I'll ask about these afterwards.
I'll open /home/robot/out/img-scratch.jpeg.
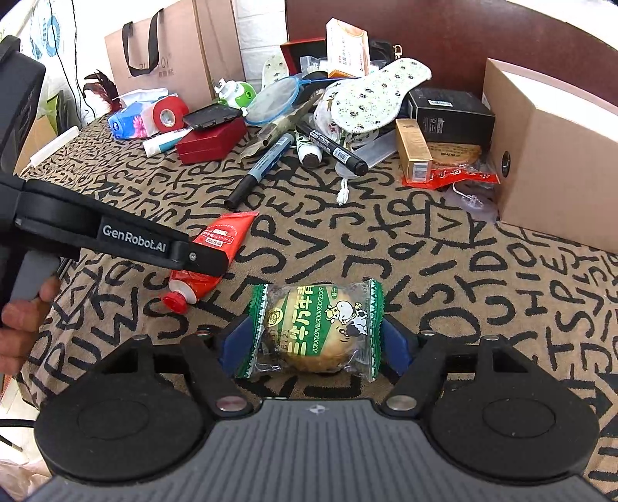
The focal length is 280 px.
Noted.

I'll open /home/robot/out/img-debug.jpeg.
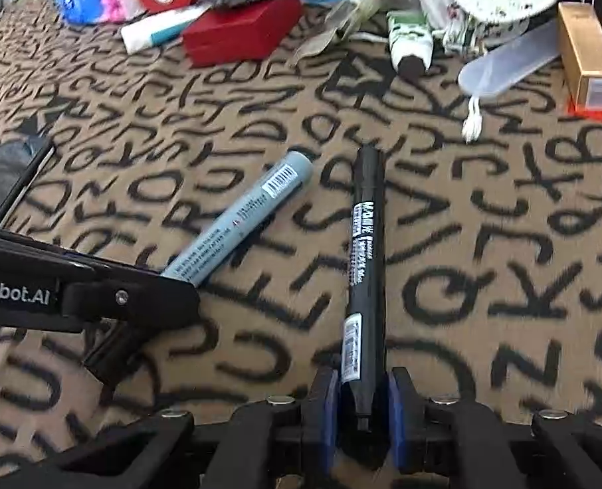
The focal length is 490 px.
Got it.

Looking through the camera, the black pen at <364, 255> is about 0.185 meters away.
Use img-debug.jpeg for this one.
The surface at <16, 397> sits 0.190 meters from the camera.
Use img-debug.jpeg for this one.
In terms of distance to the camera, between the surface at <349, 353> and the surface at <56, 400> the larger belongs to the surface at <56, 400>.
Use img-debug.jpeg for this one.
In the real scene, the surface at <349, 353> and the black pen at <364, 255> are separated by 0.052 meters, point to point.
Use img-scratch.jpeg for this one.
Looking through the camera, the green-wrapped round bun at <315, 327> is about 0.128 meters away.
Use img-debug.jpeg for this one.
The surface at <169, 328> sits 0.187 meters from the camera.
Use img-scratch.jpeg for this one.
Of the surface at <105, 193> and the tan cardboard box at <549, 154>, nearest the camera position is the tan cardboard box at <549, 154>.
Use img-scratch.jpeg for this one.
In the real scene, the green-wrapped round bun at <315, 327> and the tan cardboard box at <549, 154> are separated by 0.222 meters, point to point.
